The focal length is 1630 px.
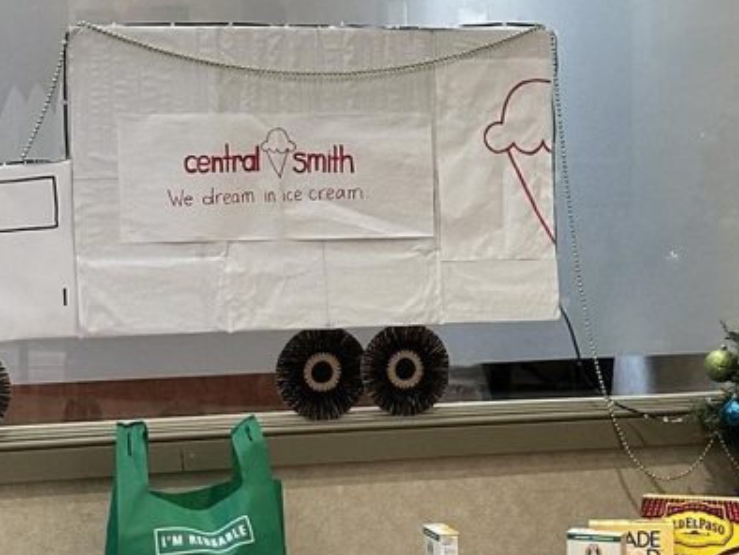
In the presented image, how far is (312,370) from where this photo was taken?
345cm

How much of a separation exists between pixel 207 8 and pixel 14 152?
1.64ft

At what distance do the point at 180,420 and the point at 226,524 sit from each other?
0.36 m

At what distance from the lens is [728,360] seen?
347 centimetres

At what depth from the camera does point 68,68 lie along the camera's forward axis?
334 cm

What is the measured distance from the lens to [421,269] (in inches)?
138

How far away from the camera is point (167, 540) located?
3098mm

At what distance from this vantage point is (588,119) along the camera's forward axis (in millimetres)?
3616

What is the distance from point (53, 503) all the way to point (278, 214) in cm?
74

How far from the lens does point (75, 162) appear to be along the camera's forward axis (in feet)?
11.0

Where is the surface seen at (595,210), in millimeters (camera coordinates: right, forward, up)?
(505, 3630, 149)

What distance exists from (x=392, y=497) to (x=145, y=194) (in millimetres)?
827

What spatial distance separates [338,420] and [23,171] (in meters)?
0.83

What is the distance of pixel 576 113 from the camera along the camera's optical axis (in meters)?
3.61

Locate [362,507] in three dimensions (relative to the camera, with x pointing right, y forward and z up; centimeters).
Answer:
(-1, 347, -48)

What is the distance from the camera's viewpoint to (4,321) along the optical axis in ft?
10.8

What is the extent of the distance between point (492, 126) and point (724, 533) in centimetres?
99

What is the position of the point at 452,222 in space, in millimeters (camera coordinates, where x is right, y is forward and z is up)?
(180, 3519, 119)
